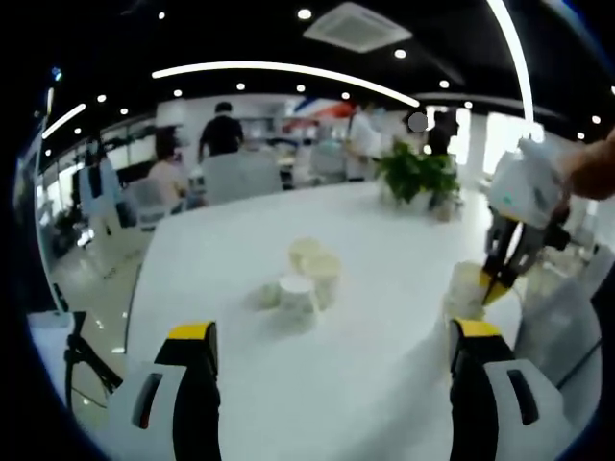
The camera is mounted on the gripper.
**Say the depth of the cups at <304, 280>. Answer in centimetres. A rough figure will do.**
31

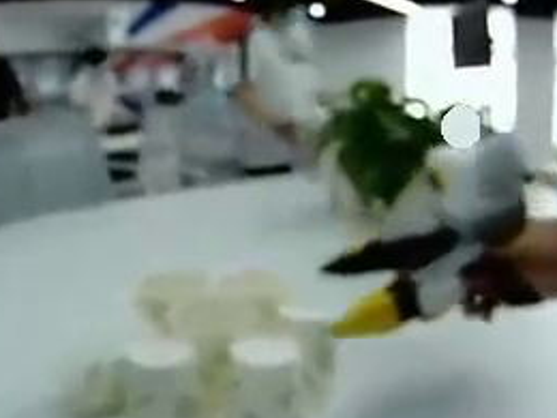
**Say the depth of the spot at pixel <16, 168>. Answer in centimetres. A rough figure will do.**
101

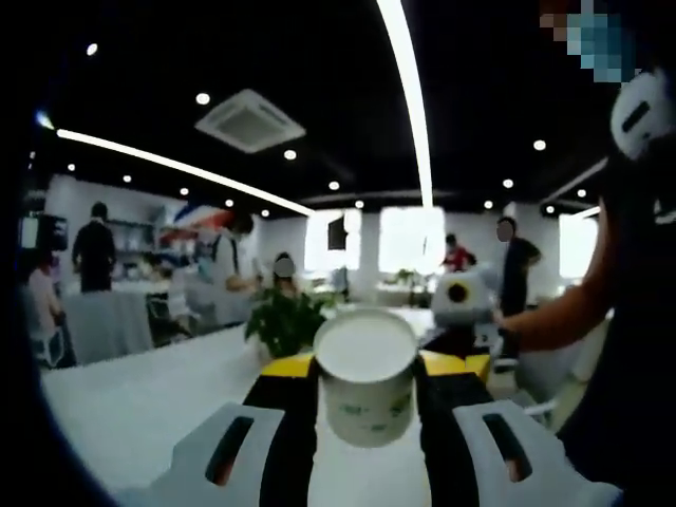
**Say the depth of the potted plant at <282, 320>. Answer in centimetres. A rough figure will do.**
67

